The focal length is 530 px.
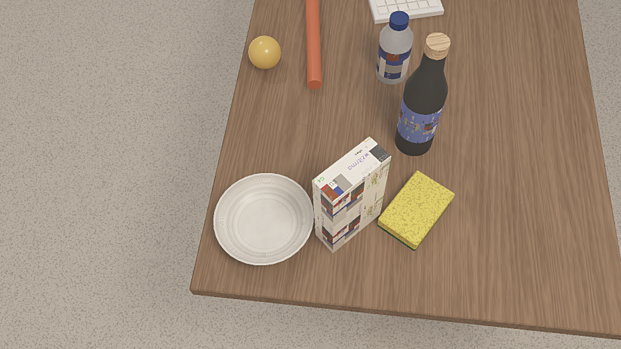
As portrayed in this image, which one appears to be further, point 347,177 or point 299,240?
point 299,240

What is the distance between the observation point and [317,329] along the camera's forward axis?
1.499 metres

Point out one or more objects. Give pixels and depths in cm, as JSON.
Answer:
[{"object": "sponge", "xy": [415, 210], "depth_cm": 77.8}, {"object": "ball", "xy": [264, 52], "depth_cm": 90.1}, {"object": "box", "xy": [350, 193], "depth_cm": 64.5}, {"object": "bottle", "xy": [423, 98], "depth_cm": 72.5}]

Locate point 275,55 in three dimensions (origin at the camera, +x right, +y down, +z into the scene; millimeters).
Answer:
(-60, -204, 911)

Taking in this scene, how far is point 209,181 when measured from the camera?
1739 mm

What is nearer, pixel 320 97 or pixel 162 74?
pixel 320 97

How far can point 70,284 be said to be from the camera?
158.8 cm

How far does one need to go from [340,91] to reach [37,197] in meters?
1.261

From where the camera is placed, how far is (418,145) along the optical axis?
0.824 m

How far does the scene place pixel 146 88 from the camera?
1.930 metres

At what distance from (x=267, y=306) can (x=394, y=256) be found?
84.2 cm

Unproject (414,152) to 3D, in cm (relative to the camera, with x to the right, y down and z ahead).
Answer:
(16.4, -3.5, 84.2)

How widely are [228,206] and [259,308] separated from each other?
0.805m

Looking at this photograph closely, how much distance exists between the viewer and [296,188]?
2.638ft

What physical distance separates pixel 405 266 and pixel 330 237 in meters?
0.122

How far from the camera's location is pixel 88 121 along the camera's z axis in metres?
1.870

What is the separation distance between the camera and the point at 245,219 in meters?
0.805
